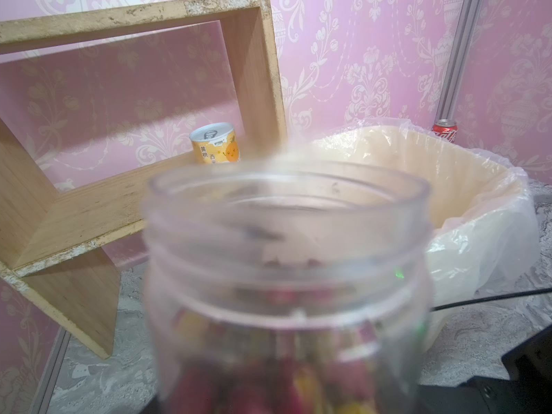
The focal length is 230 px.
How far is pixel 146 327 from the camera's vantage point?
1.380 ft

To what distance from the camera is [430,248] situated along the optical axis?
0.499ft

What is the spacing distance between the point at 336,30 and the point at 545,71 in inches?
20.93

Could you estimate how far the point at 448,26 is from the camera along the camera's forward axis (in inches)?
25.29

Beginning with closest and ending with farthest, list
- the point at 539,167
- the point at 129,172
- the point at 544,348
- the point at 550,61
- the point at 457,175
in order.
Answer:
the point at 544,348
the point at 457,175
the point at 129,172
the point at 550,61
the point at 539,167

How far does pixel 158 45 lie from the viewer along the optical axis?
0.436m

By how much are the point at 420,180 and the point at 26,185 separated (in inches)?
23.27

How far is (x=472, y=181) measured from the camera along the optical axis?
9.07 inches

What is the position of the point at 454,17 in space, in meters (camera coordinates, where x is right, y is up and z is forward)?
(0.516, 0.512, 0.637)

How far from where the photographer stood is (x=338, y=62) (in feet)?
1.892

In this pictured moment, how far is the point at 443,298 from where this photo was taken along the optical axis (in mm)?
168

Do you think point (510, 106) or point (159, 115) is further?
point (510, 106)

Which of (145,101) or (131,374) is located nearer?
(131,374)

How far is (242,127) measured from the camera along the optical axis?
0.563 meters

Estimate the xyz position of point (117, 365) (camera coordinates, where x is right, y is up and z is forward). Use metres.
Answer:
(-0.265, -0.249, 0.404)

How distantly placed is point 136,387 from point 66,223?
25.7 cm

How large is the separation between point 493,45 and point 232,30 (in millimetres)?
736

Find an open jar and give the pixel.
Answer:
(286, 250)
